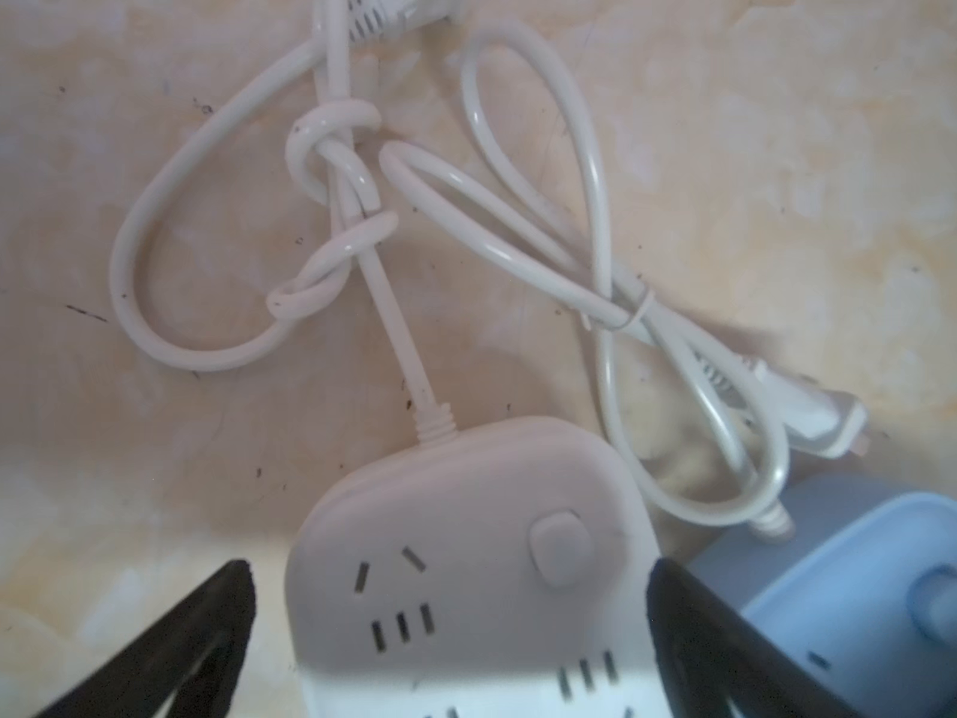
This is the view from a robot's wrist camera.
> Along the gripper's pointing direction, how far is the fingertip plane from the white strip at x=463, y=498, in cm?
1.7
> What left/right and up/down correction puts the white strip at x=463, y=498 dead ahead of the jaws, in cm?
right 0.5, up 0.9
